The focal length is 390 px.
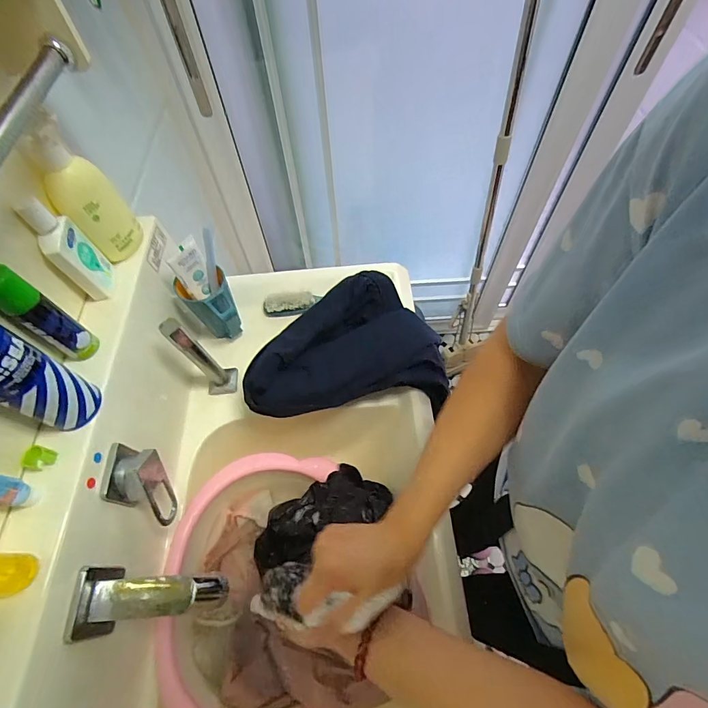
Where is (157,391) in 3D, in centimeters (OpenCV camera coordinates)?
(-30.8, 5.9, 60.7)

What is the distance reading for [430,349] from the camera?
1.882 ft

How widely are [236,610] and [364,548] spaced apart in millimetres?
295

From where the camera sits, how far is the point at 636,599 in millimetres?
212

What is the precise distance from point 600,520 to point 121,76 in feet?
3.094

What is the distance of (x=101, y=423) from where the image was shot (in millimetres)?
574

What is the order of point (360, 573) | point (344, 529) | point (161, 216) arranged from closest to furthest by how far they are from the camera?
1. point (360, 573)
2. point (344, 529)
3. point (161, 216)

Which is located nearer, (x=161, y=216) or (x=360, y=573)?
(x=360, y=573)

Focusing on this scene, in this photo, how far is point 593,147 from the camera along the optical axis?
3.288 feet

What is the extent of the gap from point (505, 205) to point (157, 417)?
1.059 meters

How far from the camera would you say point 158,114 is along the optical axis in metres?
0.776

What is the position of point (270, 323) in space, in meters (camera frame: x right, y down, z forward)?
(-0.142, -0.052, 0.658)

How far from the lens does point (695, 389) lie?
18.2 centimetres

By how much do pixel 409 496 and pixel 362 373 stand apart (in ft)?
0.725

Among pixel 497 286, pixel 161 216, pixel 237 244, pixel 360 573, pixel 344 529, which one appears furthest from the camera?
pixel 497 286

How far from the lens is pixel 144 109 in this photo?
0.760m

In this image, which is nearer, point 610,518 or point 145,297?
point 610,518

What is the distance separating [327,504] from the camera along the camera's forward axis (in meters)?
0.420

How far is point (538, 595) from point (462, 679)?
132 mm

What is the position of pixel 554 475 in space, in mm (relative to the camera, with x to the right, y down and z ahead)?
(145, 88, 278)

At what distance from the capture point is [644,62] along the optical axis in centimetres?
84.1

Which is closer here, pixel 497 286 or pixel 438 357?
pixel 438 357

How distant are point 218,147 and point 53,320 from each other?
0.661 metres
